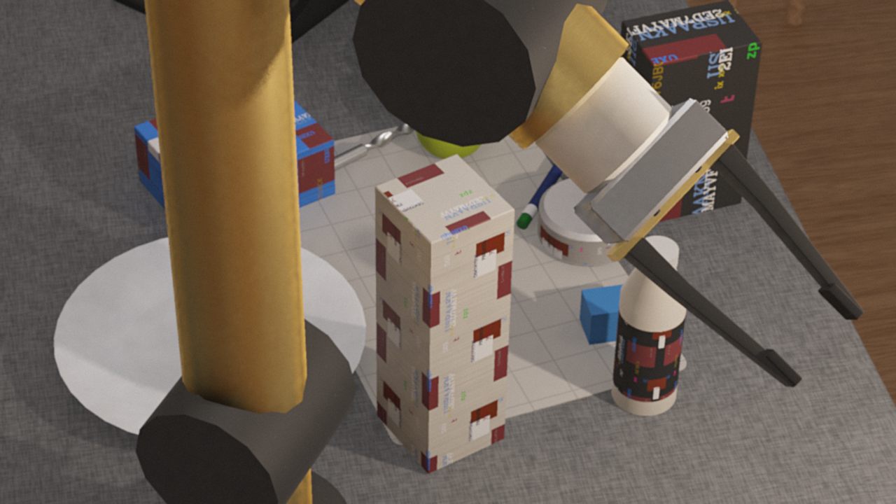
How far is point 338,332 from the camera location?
175.6 cm

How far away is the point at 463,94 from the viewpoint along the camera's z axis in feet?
3.890

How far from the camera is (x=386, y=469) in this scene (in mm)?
1664

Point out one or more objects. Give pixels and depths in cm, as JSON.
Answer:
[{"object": "box", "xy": [442, 311], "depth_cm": 155.8}]

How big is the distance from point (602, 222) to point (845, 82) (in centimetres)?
238.2

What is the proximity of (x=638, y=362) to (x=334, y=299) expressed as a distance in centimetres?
26.4

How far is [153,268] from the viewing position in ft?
5.946

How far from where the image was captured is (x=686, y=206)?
1.887m

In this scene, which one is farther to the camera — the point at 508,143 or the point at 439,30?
the point at 508,143

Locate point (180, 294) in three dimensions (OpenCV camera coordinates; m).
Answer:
(-0.170, 0.027, 1.395)

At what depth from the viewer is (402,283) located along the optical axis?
5.166 feet

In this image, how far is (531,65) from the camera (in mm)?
1154

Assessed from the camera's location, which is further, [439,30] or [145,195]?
[145,195]

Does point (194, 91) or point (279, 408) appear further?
point (279, 408)

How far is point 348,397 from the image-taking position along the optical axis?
1515 millimetres

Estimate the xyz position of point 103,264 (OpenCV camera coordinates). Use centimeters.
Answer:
(-28.2, 1.1, 180.4)

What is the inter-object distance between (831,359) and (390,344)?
37.4cm

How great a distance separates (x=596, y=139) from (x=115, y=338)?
675 mm
